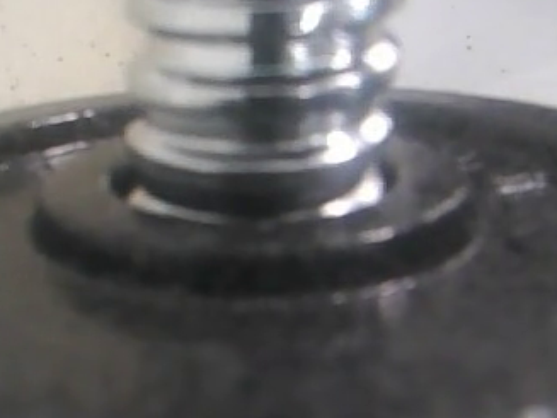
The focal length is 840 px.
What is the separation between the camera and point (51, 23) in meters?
0.241

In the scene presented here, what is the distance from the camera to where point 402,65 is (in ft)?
0.791

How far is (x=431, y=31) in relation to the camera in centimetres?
24.3

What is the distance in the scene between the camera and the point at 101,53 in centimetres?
24.0

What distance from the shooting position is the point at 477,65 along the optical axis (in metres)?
0.242

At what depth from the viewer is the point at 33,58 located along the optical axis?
239 mm

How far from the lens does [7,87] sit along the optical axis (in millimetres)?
237
